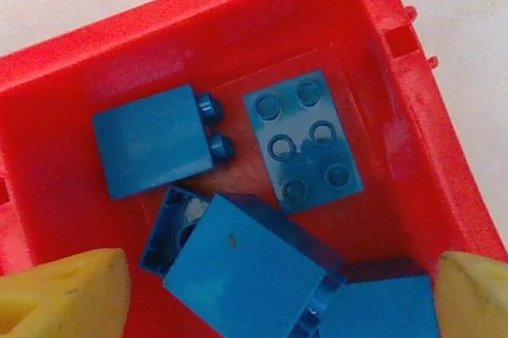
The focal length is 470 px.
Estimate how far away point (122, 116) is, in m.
0.16
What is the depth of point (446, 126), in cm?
11.5
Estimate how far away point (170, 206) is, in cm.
16.9
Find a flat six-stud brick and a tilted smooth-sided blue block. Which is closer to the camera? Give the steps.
Flat six-stud brick: pixel (303, 140), depth ≈ 17.1 cm
Tilted smooth-sided blue block: pixel (249, 279), depth ≈ 12.8 cm
Depths: 12.8 < 17.1
Closer: tilted smooth-sided blue block
